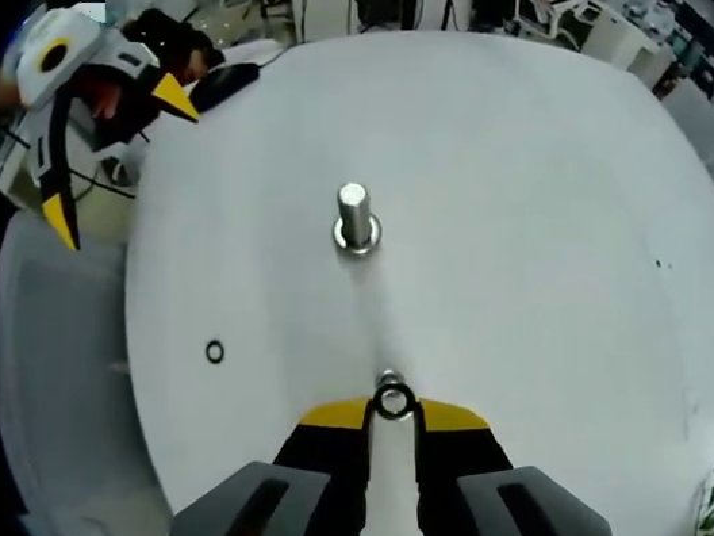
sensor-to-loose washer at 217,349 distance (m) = 0.20
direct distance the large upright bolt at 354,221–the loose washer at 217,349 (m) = 0.15
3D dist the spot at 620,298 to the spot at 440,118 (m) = 0.27
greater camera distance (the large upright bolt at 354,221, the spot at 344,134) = spot at 344,134
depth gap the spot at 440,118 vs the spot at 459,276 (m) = 0.06
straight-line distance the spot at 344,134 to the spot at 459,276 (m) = 0.18
